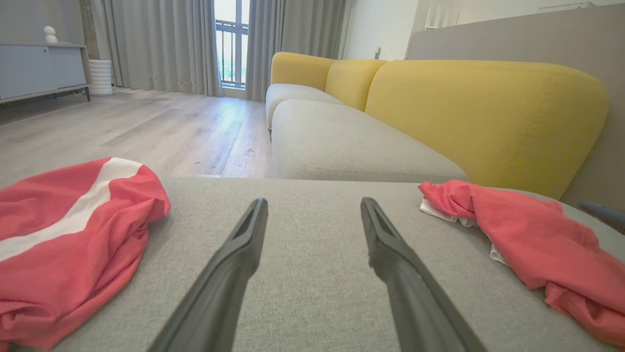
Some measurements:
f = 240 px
Which of the point at column 248, row 79 and the yellow sofa at column 478, row 107 is at the greater distance from the camera?

the point at column 248, row 79

Which of the point at column 165, row 160 and the point at column 149, row 260 is at the greater distance from the camera?

the point at column 165, row 160

Which of the point at column 562, row 184 and the point at column 422, row 62 is at the greater distance from the camera?

the point at column 422, row 62

Which of the point at column 361, row 171 and the point at column 388, row 25 is at the greater distance from the camera?

the point at column 388, row 25

Quick check: how far is the yellow sofa at column 478, row 107 from the point at column 361, row 171 (millimeters)?

about 484 mm

Next, the distance between the point at column 422, row 62 and the point at column 149, row 260. I need it in millimeters.

about 1359 mm

